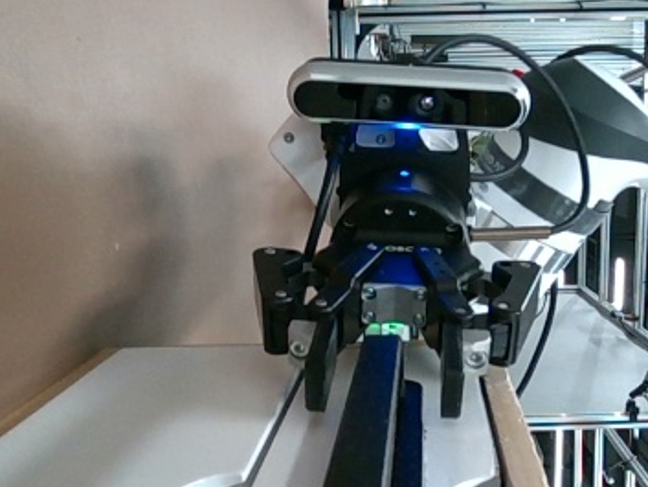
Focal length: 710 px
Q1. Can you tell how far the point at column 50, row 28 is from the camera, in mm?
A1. about 355 millimeters

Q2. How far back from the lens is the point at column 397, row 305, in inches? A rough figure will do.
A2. about 12 inches

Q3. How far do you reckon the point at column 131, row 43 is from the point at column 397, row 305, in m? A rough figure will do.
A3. about 0.26 meters

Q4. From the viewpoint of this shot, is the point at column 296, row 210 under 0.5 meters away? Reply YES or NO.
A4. NO

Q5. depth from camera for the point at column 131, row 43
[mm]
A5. about 451 millimeters

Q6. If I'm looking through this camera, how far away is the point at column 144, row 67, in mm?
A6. about 469 millimeters

